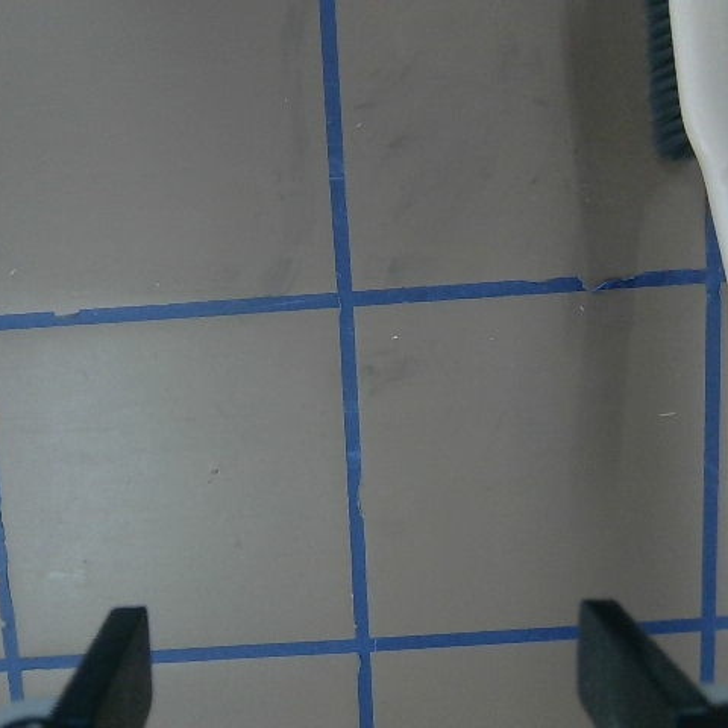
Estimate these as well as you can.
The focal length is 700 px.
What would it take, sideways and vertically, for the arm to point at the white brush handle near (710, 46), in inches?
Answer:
8.2 inches to the right, 8.3 inches up
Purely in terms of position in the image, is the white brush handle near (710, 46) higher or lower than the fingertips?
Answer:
higher
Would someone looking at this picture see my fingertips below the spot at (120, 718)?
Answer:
no
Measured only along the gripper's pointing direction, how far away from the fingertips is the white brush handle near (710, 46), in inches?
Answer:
around 9.5 inches
